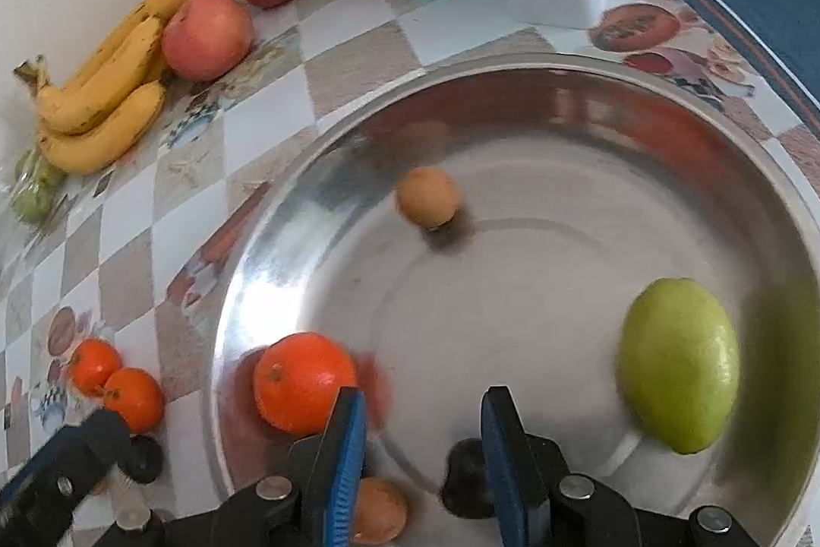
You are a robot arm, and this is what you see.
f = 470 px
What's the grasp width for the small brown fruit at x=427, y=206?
2.7 centimetres
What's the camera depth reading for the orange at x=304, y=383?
15.8 centimetres
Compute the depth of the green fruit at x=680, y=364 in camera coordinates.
11.3 centimetres
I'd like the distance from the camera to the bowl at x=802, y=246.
11.1 centimetres
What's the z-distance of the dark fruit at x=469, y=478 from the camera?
13.6 centimetres
